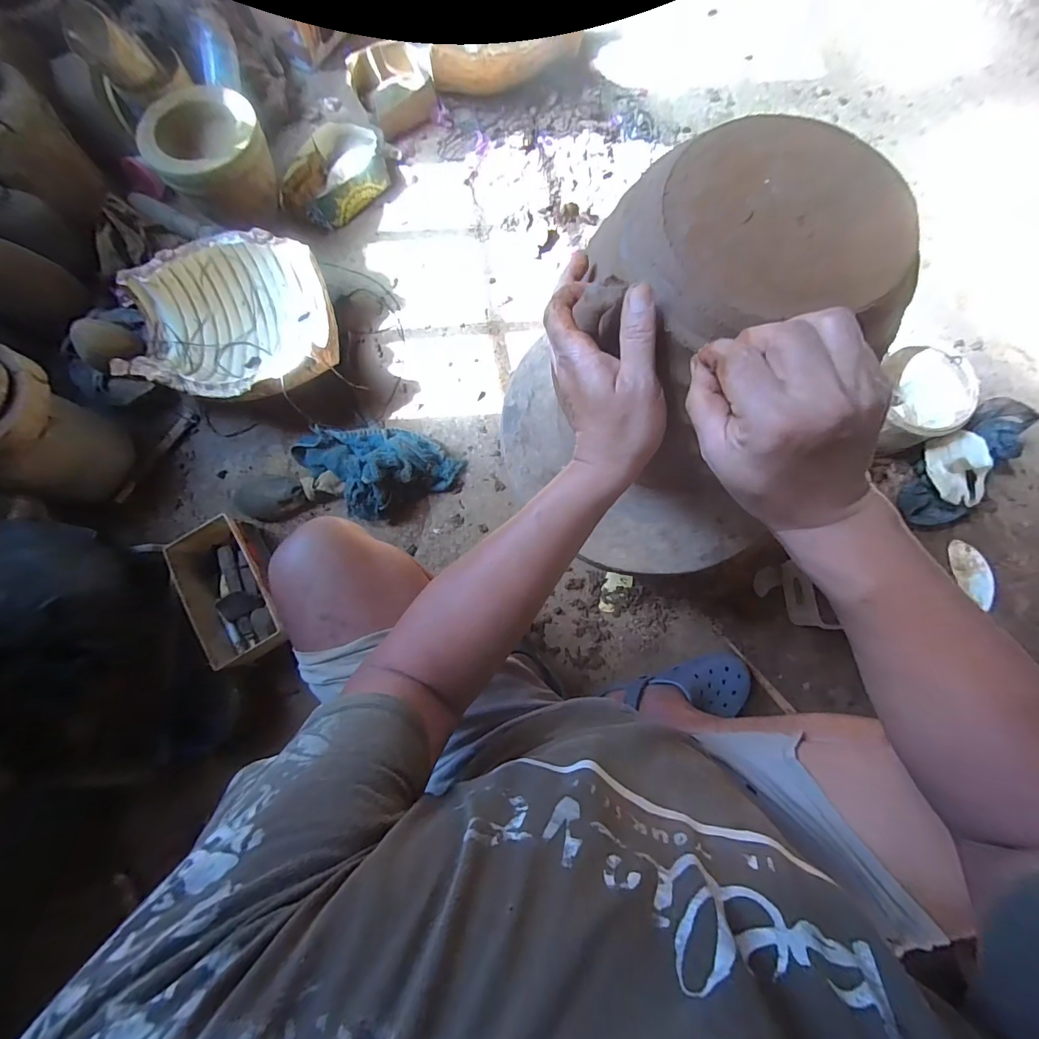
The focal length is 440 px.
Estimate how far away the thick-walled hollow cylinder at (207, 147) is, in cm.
86.9
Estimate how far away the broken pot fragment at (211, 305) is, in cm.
84.6
